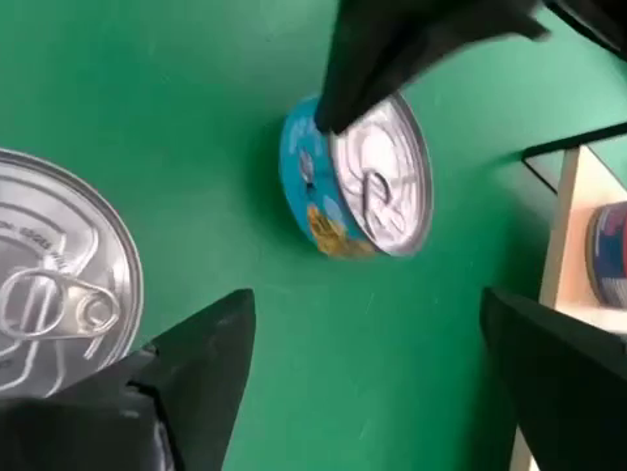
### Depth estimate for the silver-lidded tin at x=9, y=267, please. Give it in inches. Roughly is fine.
5 in.

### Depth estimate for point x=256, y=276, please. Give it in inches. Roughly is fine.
8 in.

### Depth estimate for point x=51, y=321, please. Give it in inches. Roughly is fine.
5 in.

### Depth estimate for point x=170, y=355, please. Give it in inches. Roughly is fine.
3 in.

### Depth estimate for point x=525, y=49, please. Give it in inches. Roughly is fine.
14 in.

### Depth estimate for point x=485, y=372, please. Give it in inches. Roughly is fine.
12 in.

